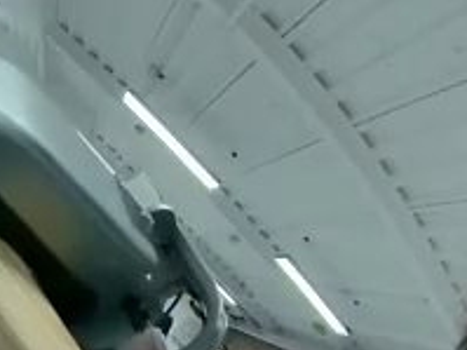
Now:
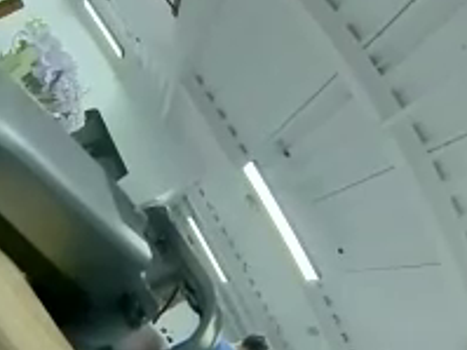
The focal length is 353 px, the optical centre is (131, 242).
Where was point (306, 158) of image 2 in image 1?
[178, 75]
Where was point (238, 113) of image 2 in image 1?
[108, 51]
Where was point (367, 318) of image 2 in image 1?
[277, 211]
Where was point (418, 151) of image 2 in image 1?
[272, 38]
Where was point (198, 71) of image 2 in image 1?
[60, 19]
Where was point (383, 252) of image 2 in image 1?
[271, 144]
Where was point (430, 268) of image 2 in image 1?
[316, 147]
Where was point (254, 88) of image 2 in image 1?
[114, 21]
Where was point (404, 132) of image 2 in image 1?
[253, 22]
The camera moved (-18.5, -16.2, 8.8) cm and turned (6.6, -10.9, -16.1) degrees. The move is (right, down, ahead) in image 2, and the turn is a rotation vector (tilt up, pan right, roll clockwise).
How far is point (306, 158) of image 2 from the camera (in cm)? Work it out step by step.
In image 1: (178, 75)
Lens distortion: too large to triangulate
Depth by eye ≈ 286.5 cm
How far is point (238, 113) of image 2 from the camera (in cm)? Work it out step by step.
In image 1: (108, 51)
Lens distortion: too large to triangulate
Depth by eye ≈ 350.4 cm
